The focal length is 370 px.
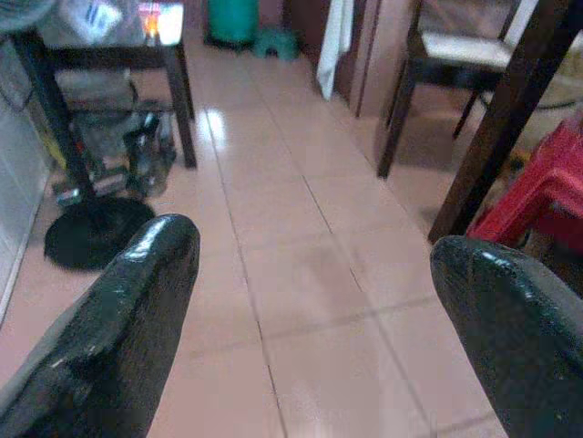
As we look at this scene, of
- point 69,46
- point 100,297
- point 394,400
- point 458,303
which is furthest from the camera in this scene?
point 69,46

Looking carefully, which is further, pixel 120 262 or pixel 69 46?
pixel 69 46

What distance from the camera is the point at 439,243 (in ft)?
0.333

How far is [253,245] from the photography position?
1046 millimetres

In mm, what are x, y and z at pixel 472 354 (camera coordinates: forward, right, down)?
(86, 41, 32)

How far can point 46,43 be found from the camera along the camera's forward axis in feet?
3.039

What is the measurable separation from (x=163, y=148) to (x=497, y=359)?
1.255 metres

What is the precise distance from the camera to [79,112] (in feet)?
3.564

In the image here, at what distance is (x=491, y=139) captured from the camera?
2.743ft

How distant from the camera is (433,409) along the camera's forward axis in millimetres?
770

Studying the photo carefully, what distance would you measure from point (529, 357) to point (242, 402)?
79.4 centimetres

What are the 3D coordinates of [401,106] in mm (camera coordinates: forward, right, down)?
(1141, 323, -342)

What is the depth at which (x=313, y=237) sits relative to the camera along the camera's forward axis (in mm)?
1081

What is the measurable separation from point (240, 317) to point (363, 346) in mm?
298

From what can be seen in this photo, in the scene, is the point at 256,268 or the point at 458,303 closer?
the point at 458,303

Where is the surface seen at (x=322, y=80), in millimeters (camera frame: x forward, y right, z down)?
(1703, 119, -627)

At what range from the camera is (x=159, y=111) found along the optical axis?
1113mm

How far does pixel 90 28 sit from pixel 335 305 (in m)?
0.915

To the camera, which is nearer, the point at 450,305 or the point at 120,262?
the point at 120,262

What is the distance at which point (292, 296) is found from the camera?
3.063 feet

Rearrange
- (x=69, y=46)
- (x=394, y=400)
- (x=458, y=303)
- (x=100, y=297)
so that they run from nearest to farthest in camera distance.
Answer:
(x=100, y=297) < (x=458, y=303) < (x=394, y=400) < (x=69, y=46)

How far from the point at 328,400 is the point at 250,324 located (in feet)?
0.787

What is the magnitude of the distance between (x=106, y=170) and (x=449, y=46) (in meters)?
1.135
